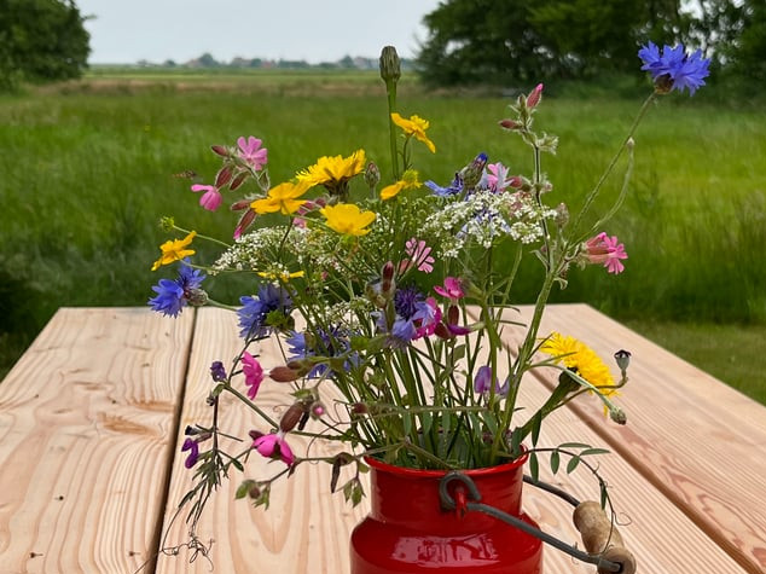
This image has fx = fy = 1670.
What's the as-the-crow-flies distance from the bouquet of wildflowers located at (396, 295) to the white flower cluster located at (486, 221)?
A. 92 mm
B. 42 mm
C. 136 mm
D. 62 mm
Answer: D.
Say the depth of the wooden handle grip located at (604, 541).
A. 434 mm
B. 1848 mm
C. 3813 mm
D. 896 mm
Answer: D.
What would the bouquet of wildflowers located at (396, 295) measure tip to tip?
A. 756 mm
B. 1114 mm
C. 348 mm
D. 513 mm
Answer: C.
